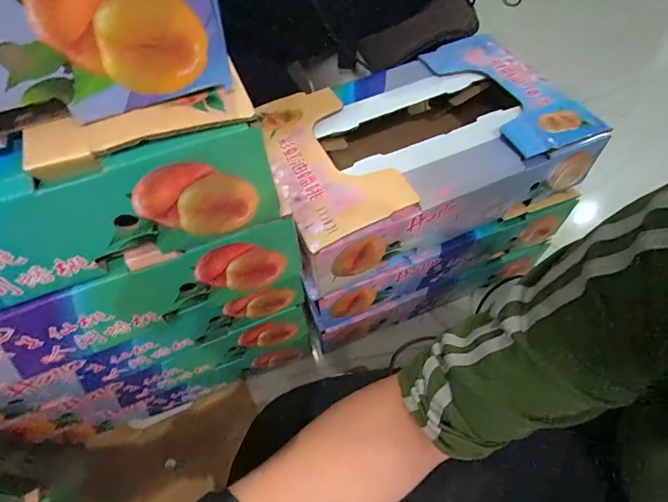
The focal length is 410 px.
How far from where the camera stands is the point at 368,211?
448 mm

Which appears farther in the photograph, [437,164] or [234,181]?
[437,164]

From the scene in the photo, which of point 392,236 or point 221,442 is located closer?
point 392,236

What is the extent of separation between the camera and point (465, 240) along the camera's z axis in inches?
21.81

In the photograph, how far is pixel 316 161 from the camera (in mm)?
495

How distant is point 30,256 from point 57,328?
9.3 centimetres

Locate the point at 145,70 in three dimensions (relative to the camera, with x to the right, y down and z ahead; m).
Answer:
(-0.104, -0.099, 0.227)

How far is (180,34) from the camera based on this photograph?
22.1 centimetres

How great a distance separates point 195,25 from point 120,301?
0.713ft

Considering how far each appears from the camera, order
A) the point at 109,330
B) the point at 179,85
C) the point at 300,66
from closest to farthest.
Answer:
the point at 179,85 < the point at 109,330 < the point at 300,66

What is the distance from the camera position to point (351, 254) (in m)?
0.46

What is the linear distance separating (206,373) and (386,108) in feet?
1.40

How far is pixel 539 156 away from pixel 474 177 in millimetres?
85

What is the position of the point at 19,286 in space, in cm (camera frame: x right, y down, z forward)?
(-20.7, 2.3, 27.3)

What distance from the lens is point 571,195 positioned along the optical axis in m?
0.57

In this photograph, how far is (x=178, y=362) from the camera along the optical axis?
49.1 centimetres

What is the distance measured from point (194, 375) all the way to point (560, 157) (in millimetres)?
530

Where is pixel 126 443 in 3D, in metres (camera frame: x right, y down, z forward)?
(-0.306, 0.284, 0.610)

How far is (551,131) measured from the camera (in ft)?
1.66

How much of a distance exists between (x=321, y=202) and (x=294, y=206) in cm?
3.0

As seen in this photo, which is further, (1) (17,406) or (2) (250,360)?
(2) (250,360)

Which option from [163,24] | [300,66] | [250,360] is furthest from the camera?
[300,66]

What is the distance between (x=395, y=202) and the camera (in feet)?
1.49
